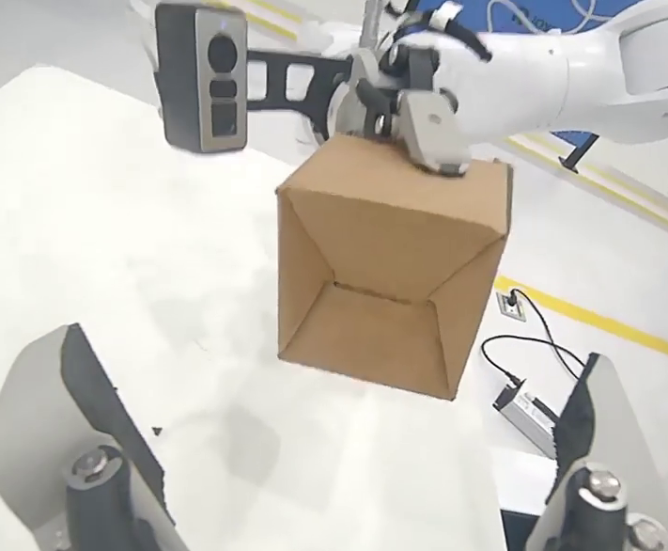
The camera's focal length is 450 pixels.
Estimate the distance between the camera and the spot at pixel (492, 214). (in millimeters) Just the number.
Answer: 153
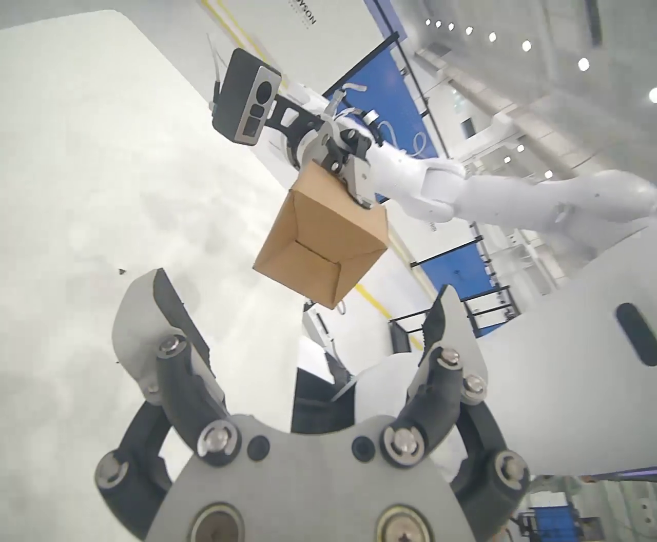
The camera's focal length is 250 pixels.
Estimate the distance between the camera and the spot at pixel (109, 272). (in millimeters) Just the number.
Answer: 262
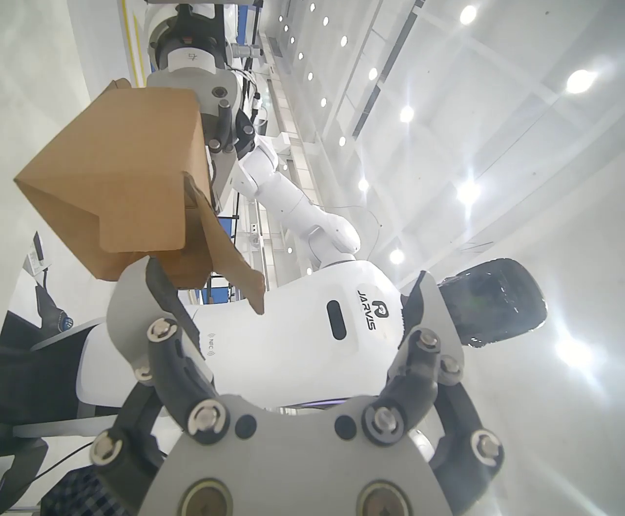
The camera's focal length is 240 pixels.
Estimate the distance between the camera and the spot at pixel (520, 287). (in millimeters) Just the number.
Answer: 427
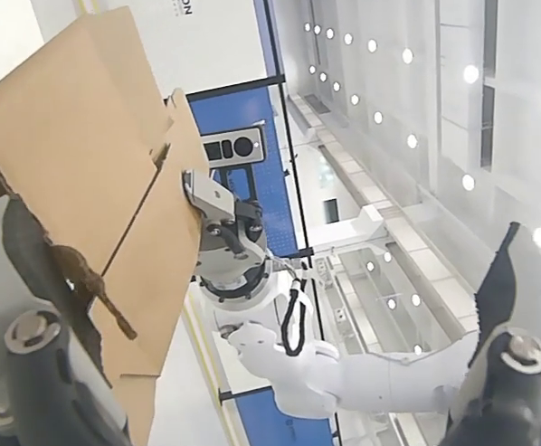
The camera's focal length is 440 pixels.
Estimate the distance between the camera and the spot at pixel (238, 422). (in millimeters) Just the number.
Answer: 4142
